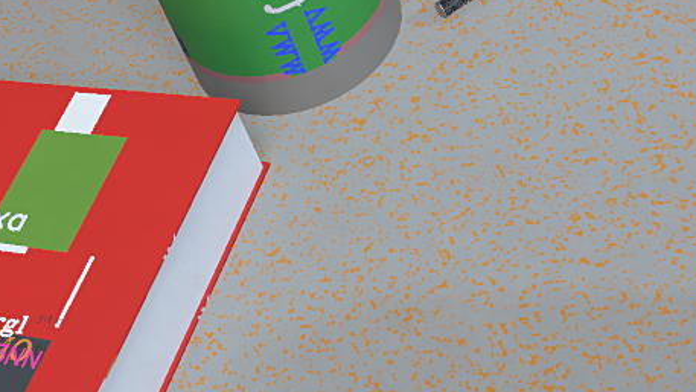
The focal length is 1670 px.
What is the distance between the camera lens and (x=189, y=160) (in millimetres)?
469

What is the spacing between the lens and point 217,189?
475 mm

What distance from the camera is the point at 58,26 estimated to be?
57.0 cm

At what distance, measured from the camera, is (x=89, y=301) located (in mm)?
446

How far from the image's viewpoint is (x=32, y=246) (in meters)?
0.464

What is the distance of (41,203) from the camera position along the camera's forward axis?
0.474 meters

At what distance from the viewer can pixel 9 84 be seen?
0.511 metres

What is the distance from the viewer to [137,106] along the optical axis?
19.26 inches

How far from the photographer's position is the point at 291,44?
49.0 cm
